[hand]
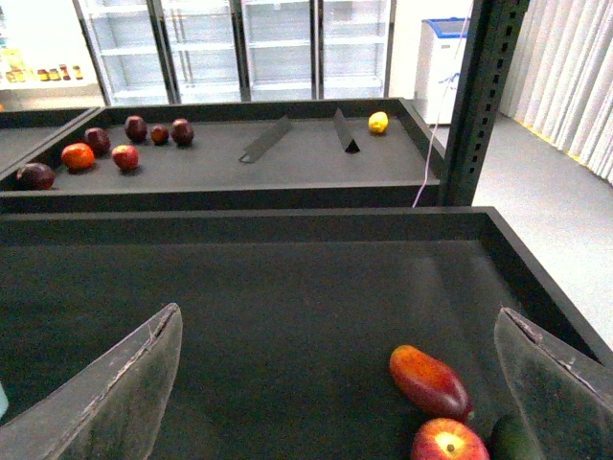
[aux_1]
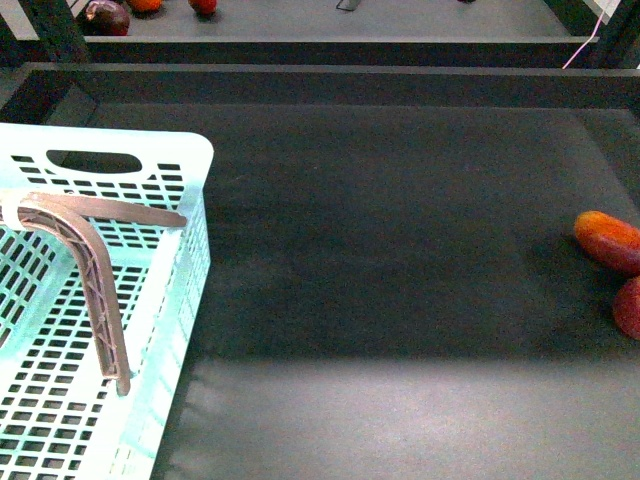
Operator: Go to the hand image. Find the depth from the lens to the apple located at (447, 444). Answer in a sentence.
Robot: It's 39.7 cm away.
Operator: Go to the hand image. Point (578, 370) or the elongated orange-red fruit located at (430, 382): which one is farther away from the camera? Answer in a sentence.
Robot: The elongated orange-red fruit located at (430, 382) is the more distant one.
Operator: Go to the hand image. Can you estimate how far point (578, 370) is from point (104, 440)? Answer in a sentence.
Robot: It comes to 9.1 cm.
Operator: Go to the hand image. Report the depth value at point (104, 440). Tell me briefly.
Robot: Roughly 6.8 cm.
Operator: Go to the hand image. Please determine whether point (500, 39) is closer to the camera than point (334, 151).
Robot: yes
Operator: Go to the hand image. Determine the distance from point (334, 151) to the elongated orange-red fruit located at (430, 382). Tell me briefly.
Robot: Somewhere around 86.4 cm.
